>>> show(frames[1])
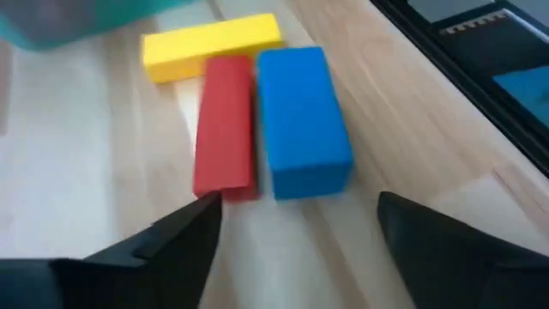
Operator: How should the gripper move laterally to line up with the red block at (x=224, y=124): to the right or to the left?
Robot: Left
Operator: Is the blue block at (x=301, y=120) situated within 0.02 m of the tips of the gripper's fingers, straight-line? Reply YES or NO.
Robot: NO
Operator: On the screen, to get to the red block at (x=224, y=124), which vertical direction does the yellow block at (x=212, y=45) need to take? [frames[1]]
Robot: Down
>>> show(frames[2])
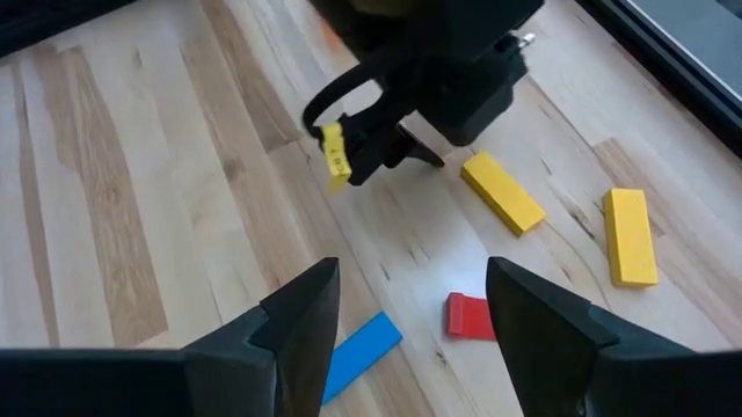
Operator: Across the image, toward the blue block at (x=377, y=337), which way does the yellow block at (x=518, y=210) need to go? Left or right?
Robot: Left
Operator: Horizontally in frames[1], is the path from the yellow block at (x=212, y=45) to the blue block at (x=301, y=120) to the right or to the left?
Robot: Right
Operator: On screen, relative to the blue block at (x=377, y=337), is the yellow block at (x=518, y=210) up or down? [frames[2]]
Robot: Up
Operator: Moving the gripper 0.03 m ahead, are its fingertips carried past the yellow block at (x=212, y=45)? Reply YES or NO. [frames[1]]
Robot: NO
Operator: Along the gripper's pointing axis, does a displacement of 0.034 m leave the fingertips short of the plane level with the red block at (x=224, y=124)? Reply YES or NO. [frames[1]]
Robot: NO
